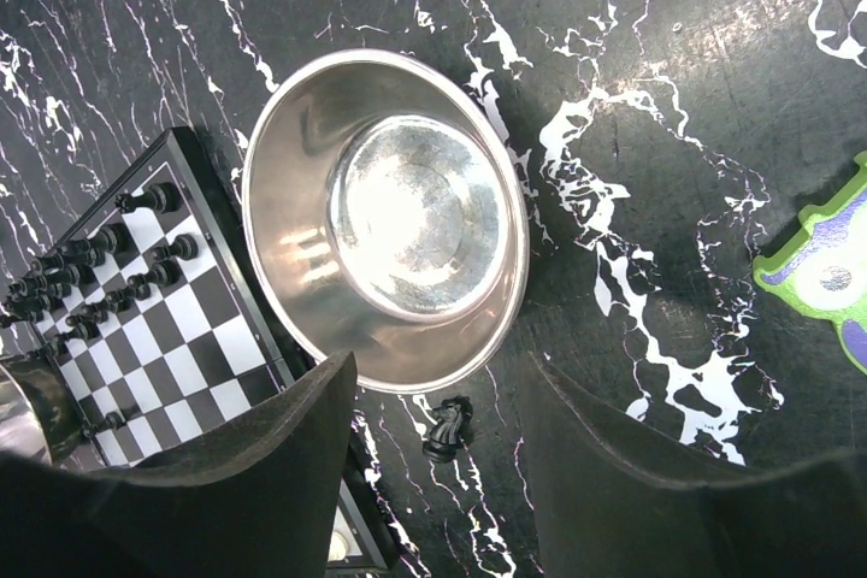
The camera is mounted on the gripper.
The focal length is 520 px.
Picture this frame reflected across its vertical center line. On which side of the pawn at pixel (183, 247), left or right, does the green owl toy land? left
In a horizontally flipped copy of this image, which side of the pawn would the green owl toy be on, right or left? left
